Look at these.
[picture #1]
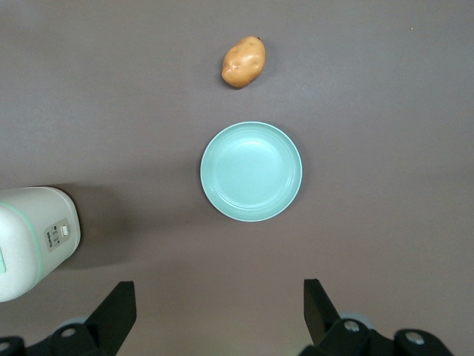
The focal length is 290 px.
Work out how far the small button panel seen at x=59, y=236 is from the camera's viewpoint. approx. 51.7 centimetres
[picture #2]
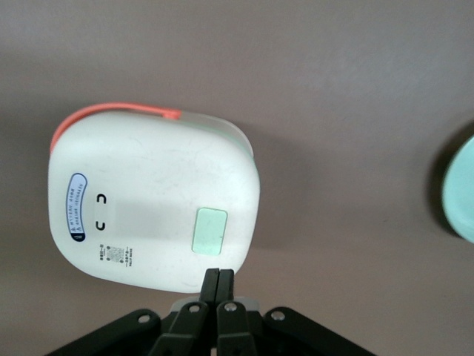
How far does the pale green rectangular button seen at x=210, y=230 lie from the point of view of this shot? approx. 24.7 centimetres
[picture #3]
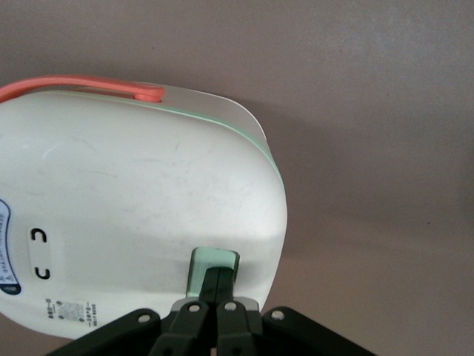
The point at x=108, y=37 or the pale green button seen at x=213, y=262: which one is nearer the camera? the pale green button seen at x=213, y=262
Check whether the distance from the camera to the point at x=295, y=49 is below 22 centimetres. no
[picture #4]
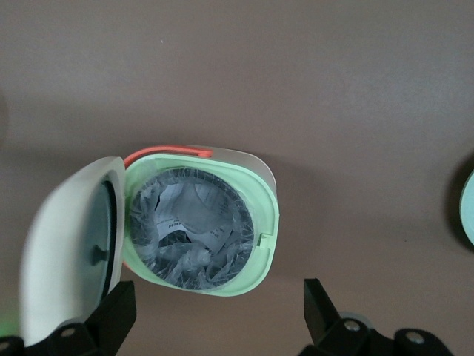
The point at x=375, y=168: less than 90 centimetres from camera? yes
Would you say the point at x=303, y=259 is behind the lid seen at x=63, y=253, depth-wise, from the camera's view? yes
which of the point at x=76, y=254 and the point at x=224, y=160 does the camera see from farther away the point at x=224, y=160
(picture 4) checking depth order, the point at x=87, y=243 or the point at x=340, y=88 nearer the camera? the point at x=87, y=243
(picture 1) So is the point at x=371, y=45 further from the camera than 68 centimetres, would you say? no
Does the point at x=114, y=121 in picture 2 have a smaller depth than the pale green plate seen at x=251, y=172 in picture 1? yes
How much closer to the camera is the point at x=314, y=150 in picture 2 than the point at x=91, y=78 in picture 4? 6.3 centimetres
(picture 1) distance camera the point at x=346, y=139 approx. 57.3 centimetres
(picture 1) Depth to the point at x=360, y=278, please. approx. 62.9 centimetres
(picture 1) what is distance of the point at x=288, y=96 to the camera approx. 55.7 centimetres
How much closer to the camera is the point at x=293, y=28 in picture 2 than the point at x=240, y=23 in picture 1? 16.9 centimetres
